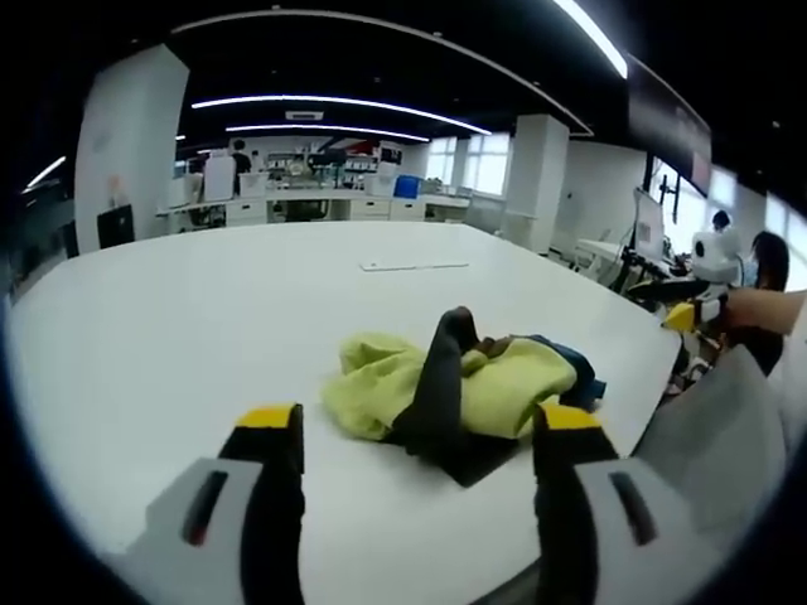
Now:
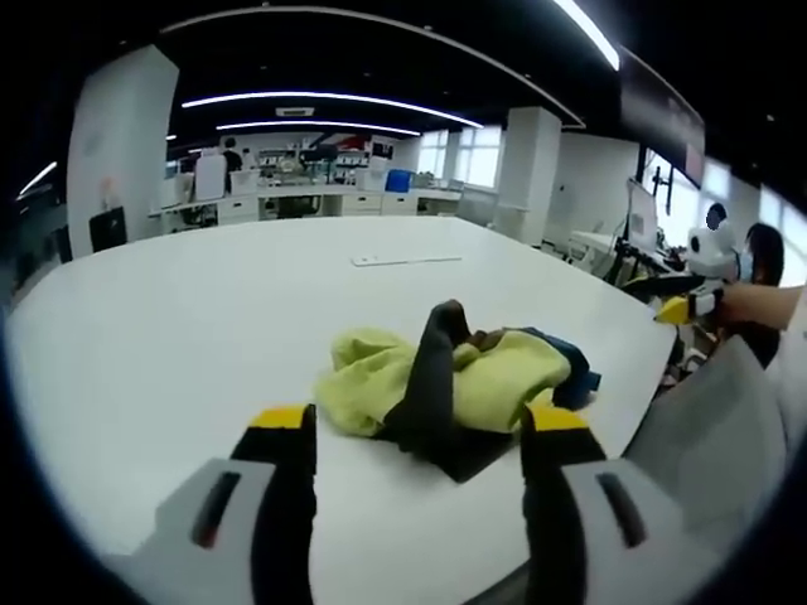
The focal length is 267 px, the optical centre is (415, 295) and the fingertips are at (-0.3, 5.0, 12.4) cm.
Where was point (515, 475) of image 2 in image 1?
[525, 475]
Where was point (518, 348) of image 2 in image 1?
[525, 355]
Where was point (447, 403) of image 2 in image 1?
[455, 409]
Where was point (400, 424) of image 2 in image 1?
[408, 428]
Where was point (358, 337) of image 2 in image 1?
[367, 341]
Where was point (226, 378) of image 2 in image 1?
[231, 379]
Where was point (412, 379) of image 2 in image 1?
[421, 383]
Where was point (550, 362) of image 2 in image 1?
[556, 369]
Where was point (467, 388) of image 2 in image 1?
[475, 394]
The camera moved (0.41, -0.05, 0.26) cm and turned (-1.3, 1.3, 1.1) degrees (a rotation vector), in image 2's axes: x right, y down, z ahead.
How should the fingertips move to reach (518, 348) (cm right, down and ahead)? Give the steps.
In image 1: (525, 355)
Lens distortion: small
Corrected for the turn = (525, 355) rotated by (1.3, -1.3, -1.1) degrees = (519, 346)
Parallax in y = 346 - 348 = -2 px, too small to triangulate
Depth ≈ 27.7 cm
Right of the camera ≈ 11.6 cm
Down from the camera ≈ 5.9 cm
From the fingertips = (right, down, depth) - fingertips = (11.6, 5.9, 27.7) - (-0.3, 5.0, 12.4) = (11.9, 0.9, 15.3) cm
Between the fingers? no
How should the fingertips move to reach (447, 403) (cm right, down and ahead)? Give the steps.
In image 1: (455, 409)
Lens distortion: small
Corrected for the turn = (455, 409) rotated by (1.3, -1.3, -1.1) degrees = (451, 401)
Parallax in x = 451 - 447 = 4 px, too small to triangulate
Depth ≈ 19.0 cm
Right of the camera ≈ 2.4 cm
Down from the camera ≈ 8.2 cm
From the fingertips = (right, down, depth) - fingertips = (2.4, 8.2, 19.0) - (-0.3, 5.0, 12.4) = (2.7, 3.2, 6.6) cm
Between the fingers? no
